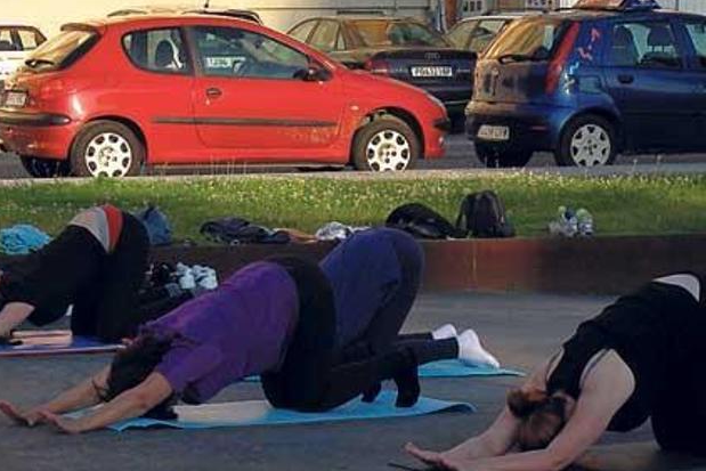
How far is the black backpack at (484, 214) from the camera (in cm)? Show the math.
Endpoints: (455, 225), (512, 226)
Actual span ≈ 36.3 cm
Span in pixels = √((512 − 455)² + (226 − 225)²) = 57 px
Focal length ≈ 2170 px
Depth = focal length × actual span ÷ span in pixels = 2170 × 36.3 ÷ 57 = 1381.9 cm
